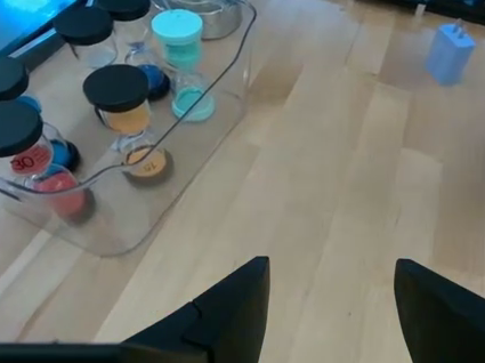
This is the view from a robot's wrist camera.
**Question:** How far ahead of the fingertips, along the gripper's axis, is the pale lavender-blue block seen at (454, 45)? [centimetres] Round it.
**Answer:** approx. 37 cm

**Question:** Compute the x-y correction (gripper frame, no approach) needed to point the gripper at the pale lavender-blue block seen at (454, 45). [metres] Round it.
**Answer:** 0.17 m to the right, then 0.09 m up

